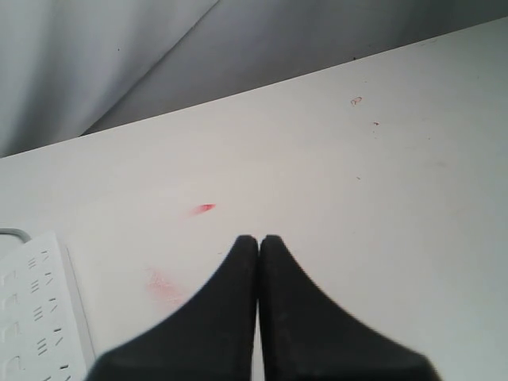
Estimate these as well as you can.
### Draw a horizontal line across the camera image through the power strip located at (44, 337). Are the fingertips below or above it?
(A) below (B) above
B

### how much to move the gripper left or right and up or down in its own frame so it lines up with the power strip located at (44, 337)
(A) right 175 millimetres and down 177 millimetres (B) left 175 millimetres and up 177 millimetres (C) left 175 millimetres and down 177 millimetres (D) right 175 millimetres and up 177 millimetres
C

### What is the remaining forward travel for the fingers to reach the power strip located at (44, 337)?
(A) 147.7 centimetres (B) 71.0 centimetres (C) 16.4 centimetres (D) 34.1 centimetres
C

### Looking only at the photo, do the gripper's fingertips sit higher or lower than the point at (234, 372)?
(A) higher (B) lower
A

